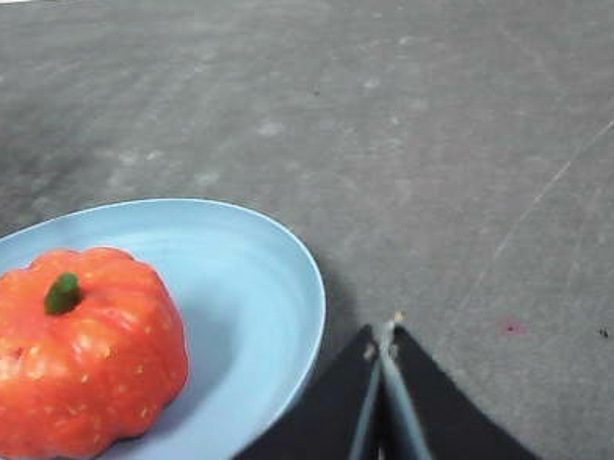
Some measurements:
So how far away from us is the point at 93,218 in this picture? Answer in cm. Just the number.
37.7
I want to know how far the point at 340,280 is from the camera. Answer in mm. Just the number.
338
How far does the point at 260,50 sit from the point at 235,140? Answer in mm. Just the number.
157
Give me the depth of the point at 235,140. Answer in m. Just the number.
0.473
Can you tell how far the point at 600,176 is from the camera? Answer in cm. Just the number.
36.8
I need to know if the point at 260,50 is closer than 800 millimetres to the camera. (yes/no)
Yes.
